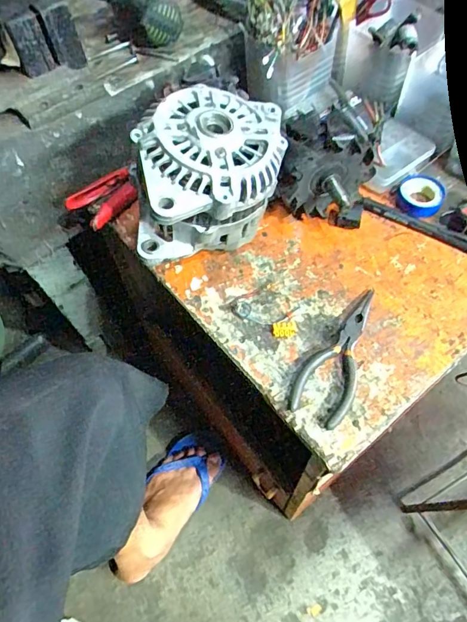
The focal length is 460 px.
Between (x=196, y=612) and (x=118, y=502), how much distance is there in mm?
386

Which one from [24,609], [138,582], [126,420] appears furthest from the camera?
[138,582]

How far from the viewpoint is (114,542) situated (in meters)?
0.54

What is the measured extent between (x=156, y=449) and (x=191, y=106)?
0.67 metres

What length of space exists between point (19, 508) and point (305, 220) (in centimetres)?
39.8

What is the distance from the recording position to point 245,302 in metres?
0.48

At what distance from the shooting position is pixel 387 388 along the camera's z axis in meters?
0.42

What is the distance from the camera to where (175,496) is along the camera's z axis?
0.78 m

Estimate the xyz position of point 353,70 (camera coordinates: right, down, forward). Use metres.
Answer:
(0.158, -0.316, 0.601)

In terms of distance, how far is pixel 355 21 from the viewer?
568 mm

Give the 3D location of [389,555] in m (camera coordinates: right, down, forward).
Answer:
(0.270, 0.422, 0.790)

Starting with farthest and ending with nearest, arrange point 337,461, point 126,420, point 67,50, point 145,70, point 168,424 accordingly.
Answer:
point 168,424
point 145,70
point 67,50
point 126,420
point 337,461

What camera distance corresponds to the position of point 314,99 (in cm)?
63.0

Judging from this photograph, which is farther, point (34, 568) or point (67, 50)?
point (67, 50)

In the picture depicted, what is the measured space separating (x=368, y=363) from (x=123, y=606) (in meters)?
0.64

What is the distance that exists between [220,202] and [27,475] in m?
0.27

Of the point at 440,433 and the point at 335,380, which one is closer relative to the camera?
the point at 335,380

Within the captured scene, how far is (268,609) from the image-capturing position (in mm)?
757

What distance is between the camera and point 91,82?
0.54 m

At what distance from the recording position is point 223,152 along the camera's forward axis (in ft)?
1.34

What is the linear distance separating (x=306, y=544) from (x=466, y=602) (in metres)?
0.27

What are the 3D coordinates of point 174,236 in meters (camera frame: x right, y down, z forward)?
(-0.059, -0.075, 0.457)

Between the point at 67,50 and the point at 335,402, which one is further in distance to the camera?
the point at 67,50
